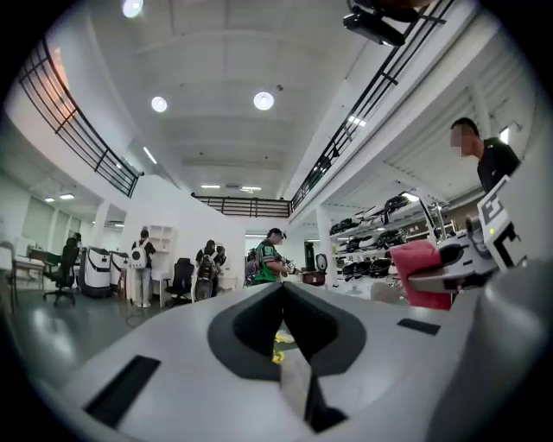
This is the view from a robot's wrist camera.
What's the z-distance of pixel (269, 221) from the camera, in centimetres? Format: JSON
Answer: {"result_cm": 525.3}
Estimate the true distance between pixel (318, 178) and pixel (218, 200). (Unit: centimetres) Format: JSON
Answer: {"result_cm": 395.1}
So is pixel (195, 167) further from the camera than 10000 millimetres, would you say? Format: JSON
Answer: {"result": false}
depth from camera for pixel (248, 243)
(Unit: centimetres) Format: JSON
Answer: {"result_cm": 527.7}
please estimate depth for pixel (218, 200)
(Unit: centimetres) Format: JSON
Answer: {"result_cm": 505.2}
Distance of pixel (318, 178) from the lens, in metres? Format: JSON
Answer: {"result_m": 3.599}
